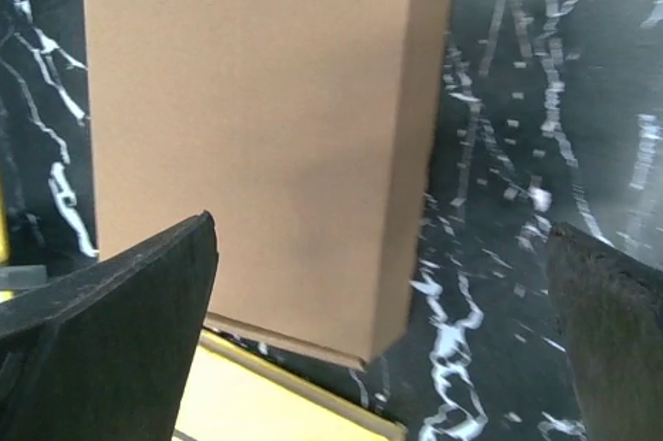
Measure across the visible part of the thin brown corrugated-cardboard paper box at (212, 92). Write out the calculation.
True span ≈ 14.1 cm
Opposite edges: (91, 92), (437, 92)
Span in pixels = 437 - 91 = 346 px
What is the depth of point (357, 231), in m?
0.203
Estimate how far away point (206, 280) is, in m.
0.141
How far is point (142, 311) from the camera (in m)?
0.105
